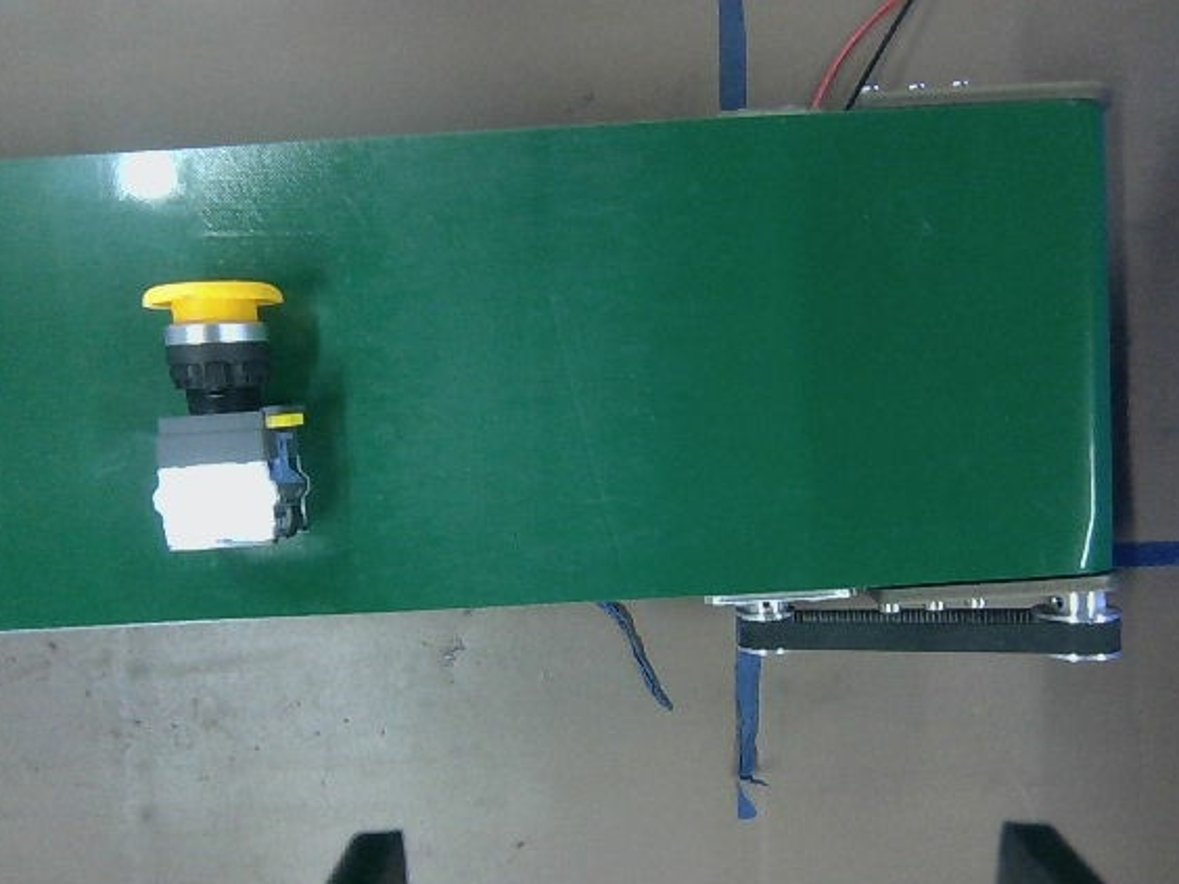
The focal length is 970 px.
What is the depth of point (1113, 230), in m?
0.37
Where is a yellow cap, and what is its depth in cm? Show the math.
Location: (210, 301)
Edges: (143, 301), (281, 301)
Size in the image = 281 − 143 = 138 px
Physical size ≈ 4.0 cm
Depth = focal length × physical size ÷ size in the image = 970 × 4.0 ÷ 138 = 28.1 cm
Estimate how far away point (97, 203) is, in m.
0.31
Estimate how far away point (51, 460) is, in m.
0.32
